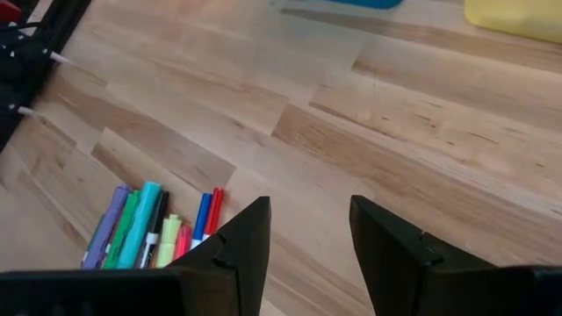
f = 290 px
[request] Sliding the purple marker located at <100, 240> straight sideways out of the frame, which way is the shorter trip, left or right?
(A) right (B) left
[reply] B
[request] Suppose the purple marker located at <100, 240> gets towed away from the blue marker located at <207, 197>. Which side of the purple marker located at <100, 240> is at the front, right or left?
(A) right (B) left
[reply] B
[request] If the gripper needs to retreat from the blue marker located at <207, 197>, does it go right or left from the camera's viewpoint?
(A) right (B) left
[reply] A
